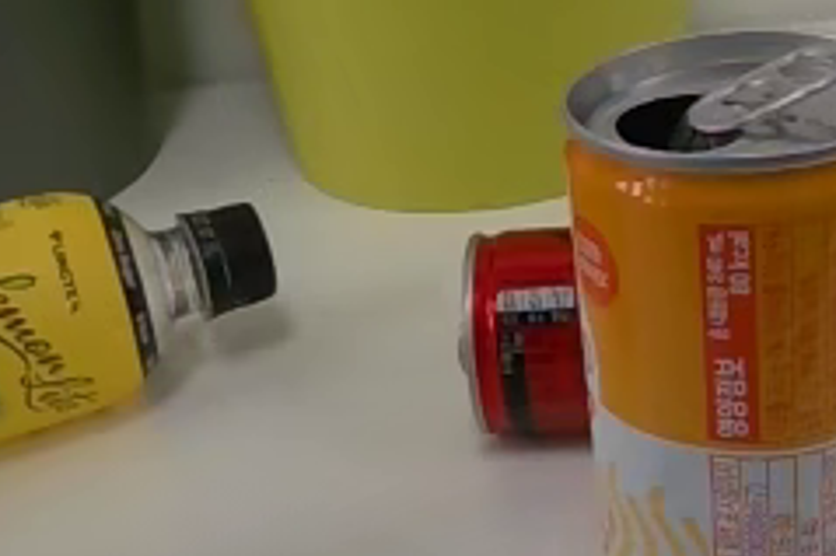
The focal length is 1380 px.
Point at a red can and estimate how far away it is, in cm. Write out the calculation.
Position in the image: (522, 358)
Opposite edges: (509, 232), (530, 433)
Apparent size = √((530 − 509)² + (433 − 232)²) = 202 px
Physical size ≈ 5.1 cm
Distance from the camera = focal length × physical size / apparent size = 1380 × 5.1 / 202 = 34.8 cm
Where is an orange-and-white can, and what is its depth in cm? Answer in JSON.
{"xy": [750, 264], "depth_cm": 18.3}
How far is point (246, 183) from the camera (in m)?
0.54
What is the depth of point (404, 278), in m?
0.45
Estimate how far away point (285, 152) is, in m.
0.56
